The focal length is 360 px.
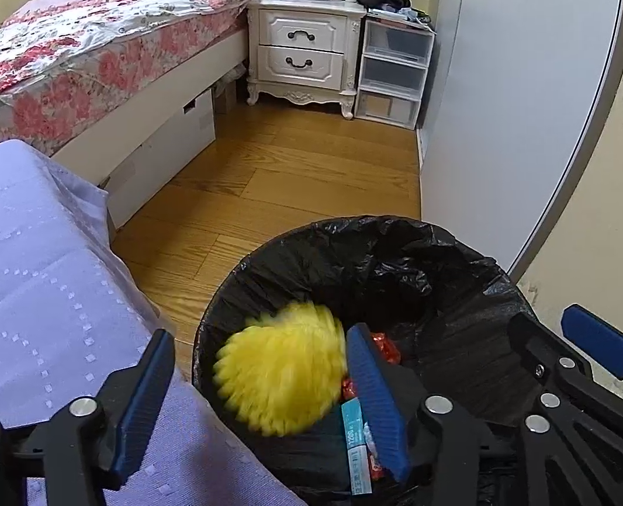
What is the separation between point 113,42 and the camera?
27.13 inches

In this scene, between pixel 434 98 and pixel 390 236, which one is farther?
pixel 434 98

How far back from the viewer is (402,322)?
1.153ft

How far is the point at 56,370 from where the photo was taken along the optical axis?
12.0cm

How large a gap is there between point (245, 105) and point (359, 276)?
5.285 ft

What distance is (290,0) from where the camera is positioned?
133.8cm

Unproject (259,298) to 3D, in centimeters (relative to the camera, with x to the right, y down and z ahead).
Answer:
(-3.9, 3.4, 26.6)

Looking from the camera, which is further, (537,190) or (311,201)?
(311,201)

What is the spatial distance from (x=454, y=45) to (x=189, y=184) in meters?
1.057

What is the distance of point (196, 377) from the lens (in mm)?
202

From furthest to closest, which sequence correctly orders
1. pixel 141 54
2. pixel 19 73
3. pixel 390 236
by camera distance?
pixel 141 54 → pixel 19 73 → pixel 390 236

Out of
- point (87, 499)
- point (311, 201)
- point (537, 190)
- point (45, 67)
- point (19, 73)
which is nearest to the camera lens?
point (87, 499)

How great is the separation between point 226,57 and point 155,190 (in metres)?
0.680

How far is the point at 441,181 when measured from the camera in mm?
999

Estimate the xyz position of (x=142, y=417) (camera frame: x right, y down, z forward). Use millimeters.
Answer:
(-40, 41, 74)

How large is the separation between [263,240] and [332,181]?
397mm

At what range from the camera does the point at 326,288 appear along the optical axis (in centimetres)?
30.4

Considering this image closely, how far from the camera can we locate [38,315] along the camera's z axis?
0.136m

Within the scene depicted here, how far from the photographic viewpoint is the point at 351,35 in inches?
54.20

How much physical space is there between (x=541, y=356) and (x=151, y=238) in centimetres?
108.9

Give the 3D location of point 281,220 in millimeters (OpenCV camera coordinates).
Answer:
(-95, -103, 1134)

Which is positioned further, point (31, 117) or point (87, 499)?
point (31, 117)

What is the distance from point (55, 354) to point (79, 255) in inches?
2.49
